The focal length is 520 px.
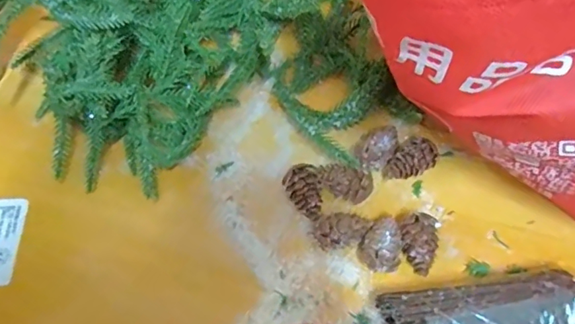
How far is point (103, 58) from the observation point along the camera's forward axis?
12.48 inches

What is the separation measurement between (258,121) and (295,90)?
0.037 m

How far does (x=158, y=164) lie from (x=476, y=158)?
0.688 feet

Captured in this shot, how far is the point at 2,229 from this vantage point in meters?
0.341

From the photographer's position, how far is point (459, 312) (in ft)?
0.899

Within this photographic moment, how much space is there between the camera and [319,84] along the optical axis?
1.235 feet

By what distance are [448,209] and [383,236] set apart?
56mm

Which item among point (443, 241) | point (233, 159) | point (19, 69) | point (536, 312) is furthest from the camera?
point (19, 69)

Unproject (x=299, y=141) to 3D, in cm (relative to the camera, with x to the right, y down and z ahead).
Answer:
(0.8, -1.4, 35.9)

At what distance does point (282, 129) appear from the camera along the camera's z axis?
36.5 centimetres

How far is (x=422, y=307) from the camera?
0.276 m

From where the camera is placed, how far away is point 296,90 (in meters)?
0.378

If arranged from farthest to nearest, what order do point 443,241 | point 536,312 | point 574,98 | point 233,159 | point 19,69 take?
point 19,69 > point 233,159 > point 443,241 > point 536,312 > point 574,98

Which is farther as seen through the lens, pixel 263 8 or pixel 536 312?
pixel 263 8

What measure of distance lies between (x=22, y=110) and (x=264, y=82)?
0.598 feet

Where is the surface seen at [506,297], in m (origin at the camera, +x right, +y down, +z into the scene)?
(0.117, 0.072, 0.277)

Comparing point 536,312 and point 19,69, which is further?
point 19,69

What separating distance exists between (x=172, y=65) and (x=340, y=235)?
155mm

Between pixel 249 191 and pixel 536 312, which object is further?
pixel 249 191

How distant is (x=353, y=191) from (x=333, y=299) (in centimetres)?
6.5

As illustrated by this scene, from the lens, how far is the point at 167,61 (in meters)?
0.340

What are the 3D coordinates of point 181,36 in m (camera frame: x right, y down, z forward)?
(-0.072, -0.086, 0.352)

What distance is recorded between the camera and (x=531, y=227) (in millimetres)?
323
